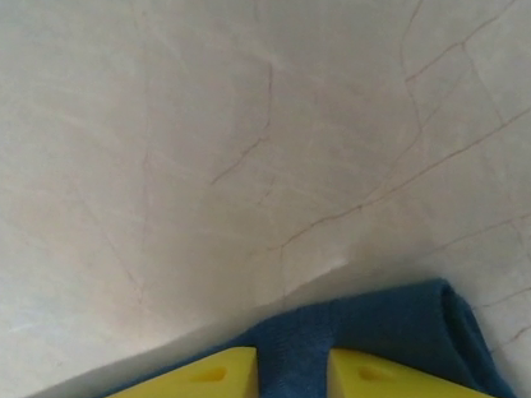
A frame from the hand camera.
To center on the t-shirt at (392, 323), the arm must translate right.
